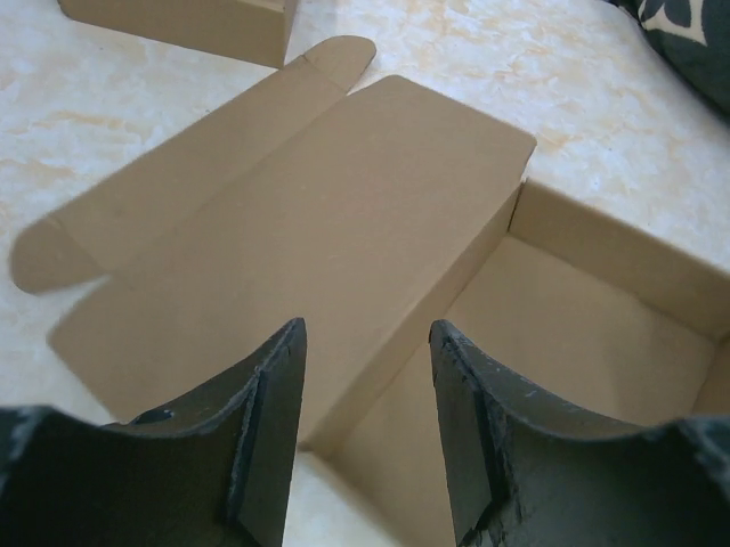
Measured from the camera, the spot at column 240, row 299 is 29.3 centimetres away.
A straight line from the spot at column 464, row 318 to the spot at column 180, row 449 would be 31.6 centimetres long.
The range from the camera to the spot at column 622, row 302 is 37.9 centimetres.
